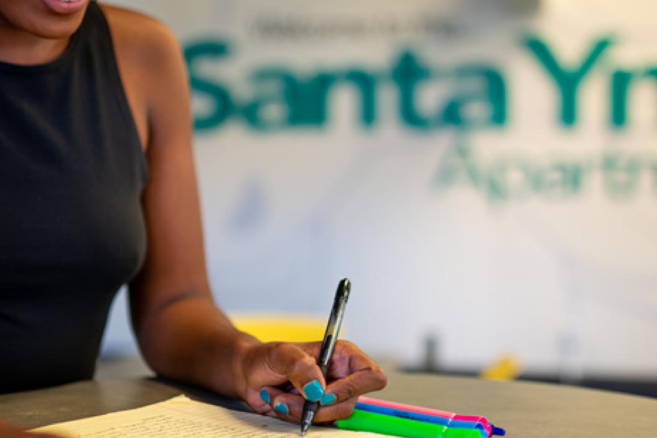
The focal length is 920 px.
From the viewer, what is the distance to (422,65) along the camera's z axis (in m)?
3.97

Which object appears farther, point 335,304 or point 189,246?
point 189,246

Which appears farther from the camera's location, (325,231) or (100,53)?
(325,231)

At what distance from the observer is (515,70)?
3.88m

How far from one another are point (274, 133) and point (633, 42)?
1570mm

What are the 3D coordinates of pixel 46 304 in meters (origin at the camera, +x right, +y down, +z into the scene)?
(-0.36, 0.11, 1.18)

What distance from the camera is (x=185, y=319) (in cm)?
124

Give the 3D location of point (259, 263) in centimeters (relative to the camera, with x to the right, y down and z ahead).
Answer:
(-31, 20, 408)

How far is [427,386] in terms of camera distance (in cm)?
114

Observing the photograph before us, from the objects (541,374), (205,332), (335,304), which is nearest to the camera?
(335,304)

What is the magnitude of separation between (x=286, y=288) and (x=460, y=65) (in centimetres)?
123

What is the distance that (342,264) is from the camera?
401 centimetres

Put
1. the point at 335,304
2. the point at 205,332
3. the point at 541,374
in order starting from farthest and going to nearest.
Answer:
the point at 541,374 → the point at 205,332 → the point at 335,304

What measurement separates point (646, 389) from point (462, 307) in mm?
818

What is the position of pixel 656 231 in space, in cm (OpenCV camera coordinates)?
(136, 5, 381)

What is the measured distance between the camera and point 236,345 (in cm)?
105

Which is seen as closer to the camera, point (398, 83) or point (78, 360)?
point (78, 360)

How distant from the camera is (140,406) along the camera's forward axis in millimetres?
976

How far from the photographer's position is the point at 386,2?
3.99 m

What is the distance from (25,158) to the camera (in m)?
1.17

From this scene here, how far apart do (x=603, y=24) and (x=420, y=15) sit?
0.76 m

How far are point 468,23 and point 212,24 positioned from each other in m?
1.14

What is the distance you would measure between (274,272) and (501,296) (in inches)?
39.3
